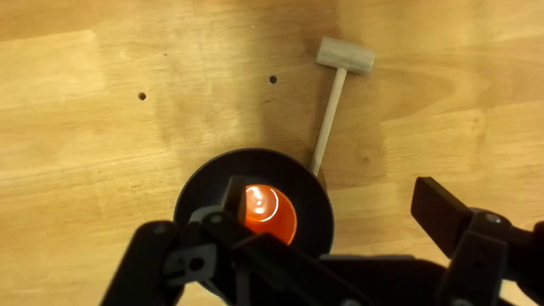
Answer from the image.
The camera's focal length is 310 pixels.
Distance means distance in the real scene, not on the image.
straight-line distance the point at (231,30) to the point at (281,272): 34.2 cm
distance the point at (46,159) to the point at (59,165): 1.8 cm
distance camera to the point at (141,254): 9.4 cm
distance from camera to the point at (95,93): 37.5 cm
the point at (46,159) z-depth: 38.4 cm
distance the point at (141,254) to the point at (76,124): 35.5 cm
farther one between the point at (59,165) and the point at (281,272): the point at (59,165)
